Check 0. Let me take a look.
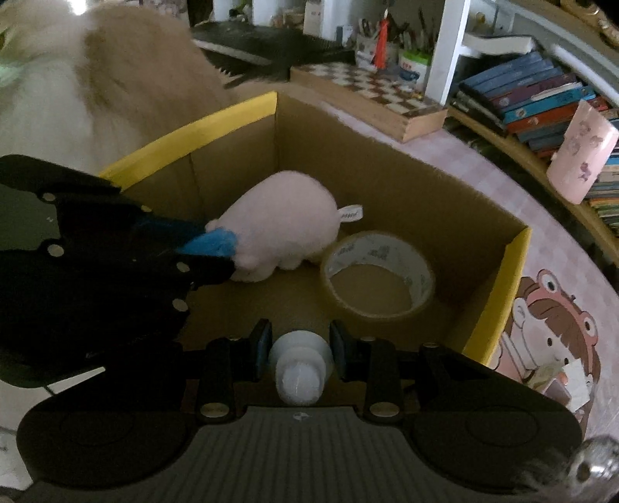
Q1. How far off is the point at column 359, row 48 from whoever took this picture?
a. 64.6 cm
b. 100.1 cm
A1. a. 64.6 cm

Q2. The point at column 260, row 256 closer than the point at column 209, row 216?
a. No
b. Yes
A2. b. Yes

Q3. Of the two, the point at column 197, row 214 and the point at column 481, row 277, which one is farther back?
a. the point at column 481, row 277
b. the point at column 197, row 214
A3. b. the point at column 197, row 214

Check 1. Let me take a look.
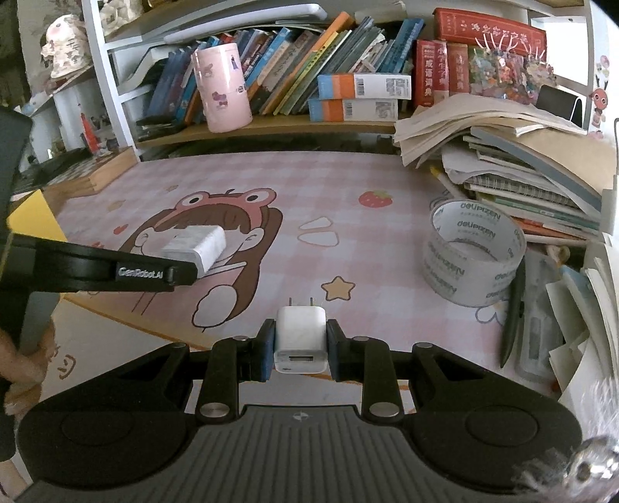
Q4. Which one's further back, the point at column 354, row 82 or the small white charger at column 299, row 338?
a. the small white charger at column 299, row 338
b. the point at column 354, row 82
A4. b. the point at column 354, row 82

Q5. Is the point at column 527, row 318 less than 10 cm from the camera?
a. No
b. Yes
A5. a. No

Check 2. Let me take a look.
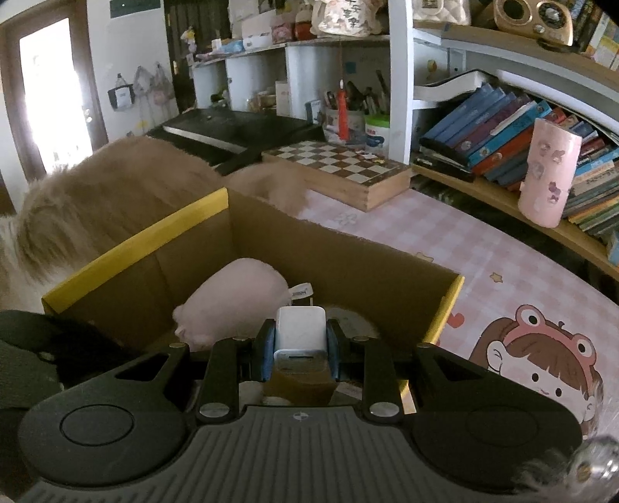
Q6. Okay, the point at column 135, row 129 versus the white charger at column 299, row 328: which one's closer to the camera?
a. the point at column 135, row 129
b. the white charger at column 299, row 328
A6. b. the white charger at column 299, row 328

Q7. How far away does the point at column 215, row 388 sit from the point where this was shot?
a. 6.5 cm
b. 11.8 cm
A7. a. 6.5 cm

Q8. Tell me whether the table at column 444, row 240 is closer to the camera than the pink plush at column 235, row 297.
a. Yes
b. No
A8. b. No

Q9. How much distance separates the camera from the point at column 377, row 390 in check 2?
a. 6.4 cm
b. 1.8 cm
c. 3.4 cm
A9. a. 6.4 cm

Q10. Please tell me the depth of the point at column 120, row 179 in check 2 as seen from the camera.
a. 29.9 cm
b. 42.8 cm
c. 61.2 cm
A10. a. 29.9 cm

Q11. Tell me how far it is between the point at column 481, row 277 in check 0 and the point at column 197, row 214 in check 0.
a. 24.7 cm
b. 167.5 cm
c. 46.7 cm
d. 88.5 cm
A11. a. 24.7 cm

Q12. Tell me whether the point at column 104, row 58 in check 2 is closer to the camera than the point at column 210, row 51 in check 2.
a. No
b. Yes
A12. a. No

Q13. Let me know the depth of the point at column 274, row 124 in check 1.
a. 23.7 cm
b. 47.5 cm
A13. b. 47.5 cm

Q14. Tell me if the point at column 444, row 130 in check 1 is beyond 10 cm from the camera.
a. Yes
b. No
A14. a. Yes

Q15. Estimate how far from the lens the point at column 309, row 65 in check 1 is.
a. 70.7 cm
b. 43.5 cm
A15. b. 43.5 cm

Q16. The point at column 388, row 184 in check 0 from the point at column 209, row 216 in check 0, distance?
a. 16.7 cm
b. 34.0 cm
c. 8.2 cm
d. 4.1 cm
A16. a. 16.7 cm

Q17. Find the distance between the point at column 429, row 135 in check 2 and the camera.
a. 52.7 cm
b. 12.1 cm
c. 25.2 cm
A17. a. 52.7 cm

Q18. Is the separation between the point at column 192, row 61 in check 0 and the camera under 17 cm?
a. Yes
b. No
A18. b. No

